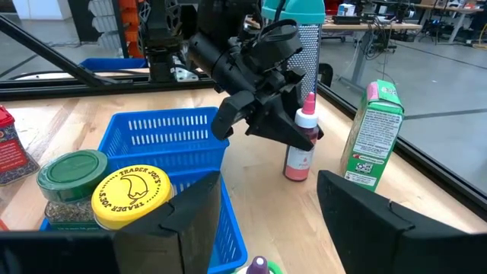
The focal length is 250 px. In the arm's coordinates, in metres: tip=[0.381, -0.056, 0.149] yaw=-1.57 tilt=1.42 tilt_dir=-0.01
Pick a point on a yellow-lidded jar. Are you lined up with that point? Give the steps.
Yellow-lidded jar: pixel (134, 193)
Where the gripper would land if it went straight down: below the picture
Gap right in the picture ~ -0.082 m
Gap up in the picture ~ 0.035 m
Picture right, in the arm's axes = (cos(yaw), sin(yaw)) = (cos(-1.57), sin(-1.57)) = (0.001, -1.000)
Picture up, in the arm's axes = (-sin(yaw), cos(yaw)) = (1.000, 0.001)
Move = gap right * picture right + gap up * picture up = -0.082 * (0.001, -1.000) + 0.035 * (1.000, 0.001) = (0.035, 0.082) m
New position = tip + move = (0.381, -0.056) + (0.035, 0.082) = (0.416, 0.026) m
Distance to move = sqrt(0.035**2 + 0.082**2) = 0.089 m
Lined up (within 0.02 m)? 0.089 >= 0.02, so no
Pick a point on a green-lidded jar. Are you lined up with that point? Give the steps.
Green-lidded jar: pixel (72, 176)
Where the gripper would land if it went straight down: below the picture
Gap right in the picture ~ -0.129 m
Gap up in the picture ~ 0.048 m
Picture right, in the arm's axes = (cos(yaw), sin(yaw)) = (cos(-1.57), sin(-1.57)) = (0.001, -1.000)
Picture up, in the arm's axes = (-sin(yaw), cos(yaw)) = (1.000, 0.001)
Move = gap right * picture right + gap up * picture up = -0.129 * (0.001, -1.000) + 0.048 * (1.000, 0.001) = (0.048, 0.129) m
New position = tip + move = (0.381, -0.056) + (0.048, 0.129) = (0.429, 0.073) m
Distance to move = sqrt(0.048**2 + 0.129**2) = 0.138 m
Lined up (within 0.02 m)? 0.138 >= 0.02, so no
